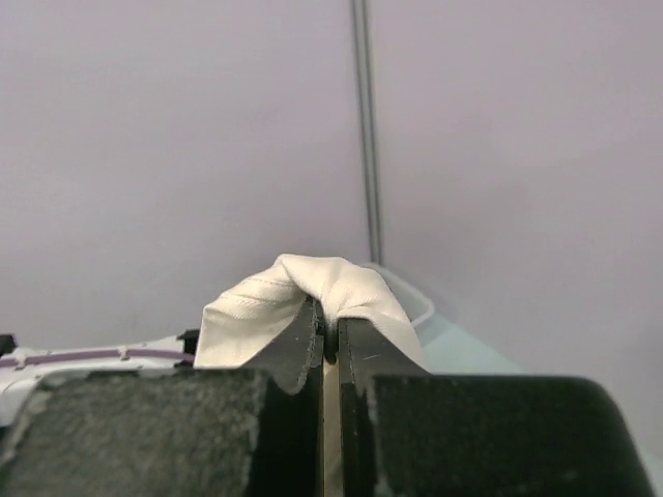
Please compute the straight-line distance between the spot at pixel (97, 60) and the cream cloth located at (311, 290). (Unit: inches) Answer in a sentence.
Answer: My estimate is 26.7 inches.
Tell me how far into the scene the cream cloth located at (311, 290) sits, measured from the camera. (Unit: inches) Tell me briefly.
Answer: Roughly 5.3 inches.
Estimate the true distance between the spot at pixel (266, 36) and the spot at pixel (193, 347). (Unit: inches) Tell me briefly.
Answer: roughly 23.0 inches
Less than 40 inches from the camera: is that where the spot at pixel (193, 347) is? Write 1 for yes and 0 for no.
Answer: 1
Which is closer to the camera if you compare the spot at pixel (206, 65) and the spot at pixel (178, 319)? Answer in a sentence.
Answer: It looks like the spot at pixel (206, 65) is nearer.
